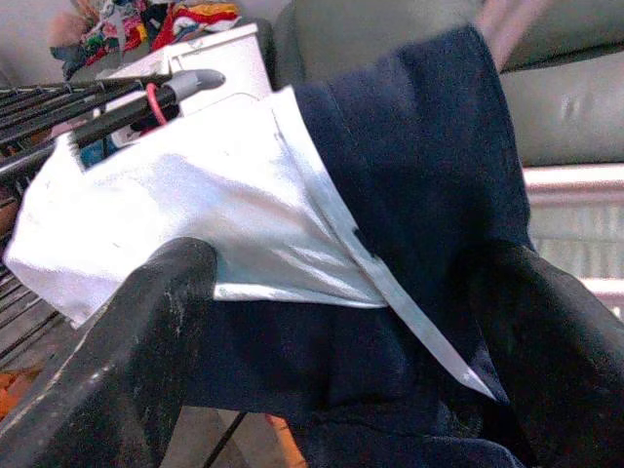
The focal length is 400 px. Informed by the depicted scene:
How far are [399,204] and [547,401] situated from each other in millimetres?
46

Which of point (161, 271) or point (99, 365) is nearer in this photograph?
point (99, 365)

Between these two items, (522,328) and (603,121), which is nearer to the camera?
(522,328)

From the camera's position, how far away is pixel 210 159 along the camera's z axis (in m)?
0.092

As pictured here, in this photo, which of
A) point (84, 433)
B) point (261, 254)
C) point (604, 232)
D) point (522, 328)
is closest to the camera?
point (84, 433)

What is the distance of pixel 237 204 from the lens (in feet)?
0.303

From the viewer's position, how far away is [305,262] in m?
0.095

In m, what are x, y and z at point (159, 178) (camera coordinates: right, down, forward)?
(-0.039, -0.014, 0.100)

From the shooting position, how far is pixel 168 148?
0.097 metres

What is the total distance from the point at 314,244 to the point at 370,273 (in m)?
0.015

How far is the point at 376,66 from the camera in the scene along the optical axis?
83 mm

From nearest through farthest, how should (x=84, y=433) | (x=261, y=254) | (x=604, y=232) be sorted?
(x=84, y=433) → (x=261, y=254) → (x=604, y=232)

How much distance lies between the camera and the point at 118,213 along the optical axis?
107 mm

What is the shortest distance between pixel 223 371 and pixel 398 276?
2.73 inches

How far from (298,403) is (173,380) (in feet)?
0.217

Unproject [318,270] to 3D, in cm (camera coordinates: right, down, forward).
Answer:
(0.1, 0.9, 9.6)

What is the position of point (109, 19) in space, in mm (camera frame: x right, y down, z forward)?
(-646, -674, 1234)

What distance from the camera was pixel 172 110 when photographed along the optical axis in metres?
0.445

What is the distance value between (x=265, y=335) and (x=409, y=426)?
0.050m

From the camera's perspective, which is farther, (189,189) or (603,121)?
(603,121)

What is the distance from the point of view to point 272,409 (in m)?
0.132

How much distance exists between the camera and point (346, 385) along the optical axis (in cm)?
11.5

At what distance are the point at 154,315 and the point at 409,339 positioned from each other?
0.216ft
